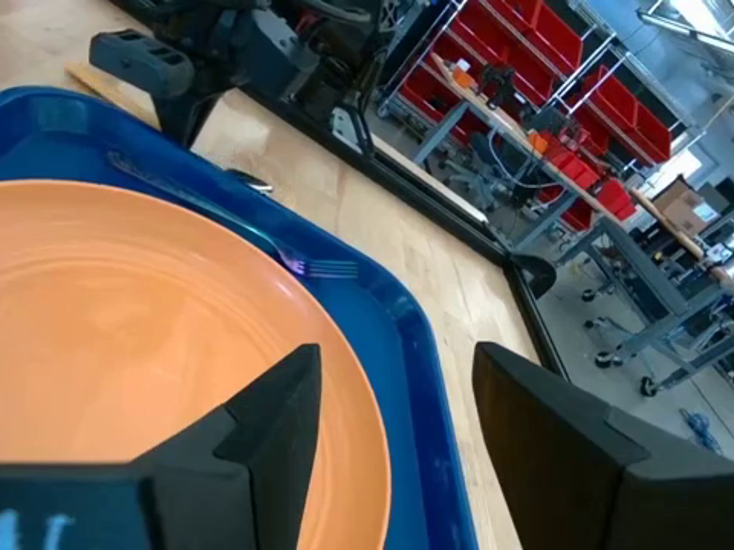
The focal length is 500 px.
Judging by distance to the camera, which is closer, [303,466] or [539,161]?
[303,466]

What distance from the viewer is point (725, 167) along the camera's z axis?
452.7 centimetres

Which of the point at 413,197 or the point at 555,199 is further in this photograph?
the point at 555,199

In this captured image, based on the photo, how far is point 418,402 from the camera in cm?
36.4

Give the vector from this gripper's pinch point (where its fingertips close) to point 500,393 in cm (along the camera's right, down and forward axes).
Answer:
(1.8, 0.2, -1.8)

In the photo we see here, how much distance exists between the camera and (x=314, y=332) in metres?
0.295

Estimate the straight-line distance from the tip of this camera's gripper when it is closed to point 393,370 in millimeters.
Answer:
281

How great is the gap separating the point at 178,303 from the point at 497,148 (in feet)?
11.584

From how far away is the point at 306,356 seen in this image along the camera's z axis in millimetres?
96

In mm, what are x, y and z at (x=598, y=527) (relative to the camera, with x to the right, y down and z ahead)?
(29, 32, 63)

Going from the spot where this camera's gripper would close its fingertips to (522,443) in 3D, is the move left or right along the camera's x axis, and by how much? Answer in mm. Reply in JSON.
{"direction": "right", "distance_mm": 20}

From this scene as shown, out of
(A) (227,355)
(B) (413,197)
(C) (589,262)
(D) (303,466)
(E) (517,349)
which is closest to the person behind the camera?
(D) (303,466)

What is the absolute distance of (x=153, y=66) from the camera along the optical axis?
294 mm

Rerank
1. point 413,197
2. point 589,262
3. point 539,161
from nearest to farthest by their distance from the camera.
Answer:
point 413,197 < point 539,161 < point 589,262

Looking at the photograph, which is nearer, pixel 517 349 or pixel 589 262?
pixel 517 349

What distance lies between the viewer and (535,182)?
3.555 meters

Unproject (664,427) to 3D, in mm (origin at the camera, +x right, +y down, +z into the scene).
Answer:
(1898, 973, 3221)

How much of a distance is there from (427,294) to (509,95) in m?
2.964

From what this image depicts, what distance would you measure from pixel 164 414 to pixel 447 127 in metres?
3.290

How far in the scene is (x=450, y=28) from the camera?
3.559 meters

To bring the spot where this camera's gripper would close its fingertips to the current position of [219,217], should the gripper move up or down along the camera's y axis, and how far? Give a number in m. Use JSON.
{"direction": "up", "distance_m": 0.062}

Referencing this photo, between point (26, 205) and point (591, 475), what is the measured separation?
261 mm

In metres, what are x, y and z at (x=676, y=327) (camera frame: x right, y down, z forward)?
(1.952, 0.334, 3.192)

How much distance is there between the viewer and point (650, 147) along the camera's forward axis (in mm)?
3742

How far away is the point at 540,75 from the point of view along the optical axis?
3.690 m

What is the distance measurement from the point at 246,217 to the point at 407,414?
0.193 metres

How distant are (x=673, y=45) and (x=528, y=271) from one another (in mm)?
4665
